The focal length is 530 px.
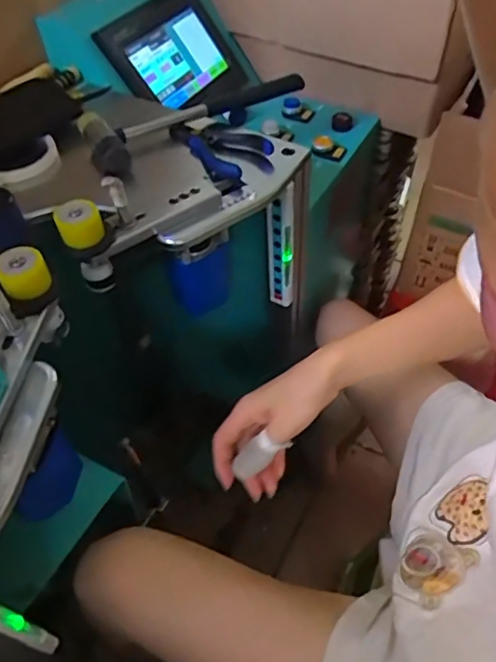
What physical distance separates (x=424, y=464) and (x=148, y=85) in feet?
1.948

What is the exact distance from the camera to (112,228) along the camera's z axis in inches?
19.38

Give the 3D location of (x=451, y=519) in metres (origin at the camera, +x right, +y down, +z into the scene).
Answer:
(0.179, 0.166, 0.446)

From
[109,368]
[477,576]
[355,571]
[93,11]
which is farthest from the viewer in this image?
[109,368]

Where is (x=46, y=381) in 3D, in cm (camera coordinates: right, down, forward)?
(-15.3, 3.9, 41.9)

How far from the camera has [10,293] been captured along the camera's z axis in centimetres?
41.9

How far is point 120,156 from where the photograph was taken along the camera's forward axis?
0.550 meters

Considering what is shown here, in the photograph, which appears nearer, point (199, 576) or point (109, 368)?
point (199, 576)

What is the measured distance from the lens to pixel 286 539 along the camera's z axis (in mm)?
1108

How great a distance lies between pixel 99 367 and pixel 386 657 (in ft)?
2.475

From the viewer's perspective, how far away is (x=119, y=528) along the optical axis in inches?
21.12

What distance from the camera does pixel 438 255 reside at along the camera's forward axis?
2.624 feet

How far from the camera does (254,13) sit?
0.796 m

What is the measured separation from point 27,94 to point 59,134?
2.35 inches

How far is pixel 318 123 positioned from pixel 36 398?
58.6 centimetres

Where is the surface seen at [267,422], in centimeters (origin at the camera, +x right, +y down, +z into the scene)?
(1.8, 8.3, 47.2)

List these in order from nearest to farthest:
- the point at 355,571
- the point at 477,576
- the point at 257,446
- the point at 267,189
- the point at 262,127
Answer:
the point at 477,576 → the point at 257,446 → the point at 267,189 → the point at 262,127 → the point at 355,571

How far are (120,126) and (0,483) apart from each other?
1.268ft

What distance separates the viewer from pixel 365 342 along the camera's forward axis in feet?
1.566

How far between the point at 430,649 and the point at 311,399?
0.212 metres

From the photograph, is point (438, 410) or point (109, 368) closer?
point (438, 410)

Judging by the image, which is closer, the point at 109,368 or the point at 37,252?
the point at 37,252

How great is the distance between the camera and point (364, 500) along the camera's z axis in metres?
1.147
